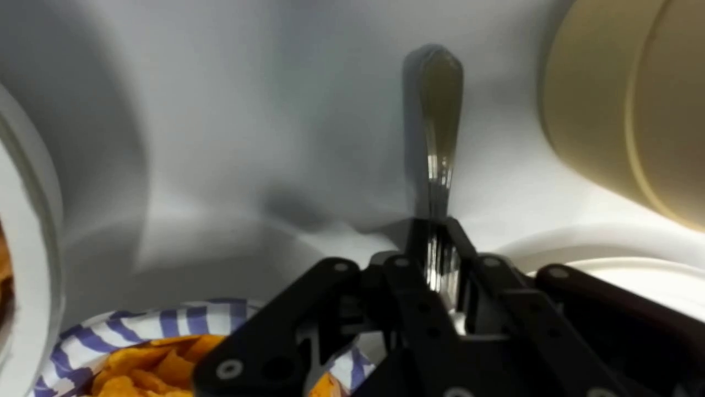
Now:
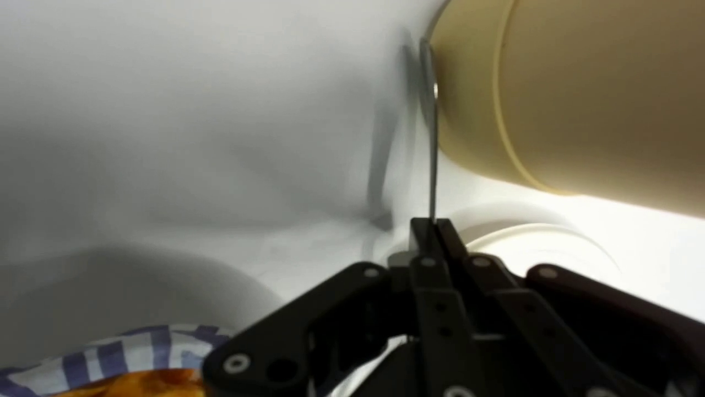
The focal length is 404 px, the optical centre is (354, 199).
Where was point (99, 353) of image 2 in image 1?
[188, 313]
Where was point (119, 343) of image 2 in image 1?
[204, 307]
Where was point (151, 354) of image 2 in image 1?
[229, 322]
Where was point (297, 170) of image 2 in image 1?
[385, 166]
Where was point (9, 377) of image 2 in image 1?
[121, 319]
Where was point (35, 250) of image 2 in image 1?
[155, 211]
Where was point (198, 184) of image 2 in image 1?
[289, 171]
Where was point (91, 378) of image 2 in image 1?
[180, 333]
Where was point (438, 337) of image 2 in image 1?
on the gripper
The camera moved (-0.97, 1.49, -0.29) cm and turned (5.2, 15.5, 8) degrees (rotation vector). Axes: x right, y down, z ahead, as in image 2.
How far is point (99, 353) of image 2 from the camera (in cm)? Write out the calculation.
Same point in image 1: (188, 313)
Lens distortion: small
With the camera's turn undone = (188, 313) rotated by (-5.2, -15.5, -8) degrees = (57, 413)
Disparity in y = 413 - 353 = 60 px
Pixels from centre = 413 - 199 = 214 px
Depth = (focal length * move down - pixels from centre * move ahead) / disparity = (404 * 1.49 - 214 * (-0.29)) / 60 = (601.96 - (-62.06)) / 60 = 664.02 / 60 = 11.1 cm
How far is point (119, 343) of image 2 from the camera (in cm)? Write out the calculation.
Same point in image 1: (204, 307)
Lens distortion: small
With the camera's turn undone = (204, 307) rotated by (-5.2, -15.5, -8) degrees = (78, 400)
Disparity in y = 400 - 343 = 57 px
Pixels from centre = 400 - 199 = 201 px
Depth = (focal length * move down - pixels from centre * move ahead) / disparity = (404 * 1.49 - 201 * (-0.29)) / 57 = (601.96 - (-58.29)) / 57 = 660.25 / 57 = 11.6 cm
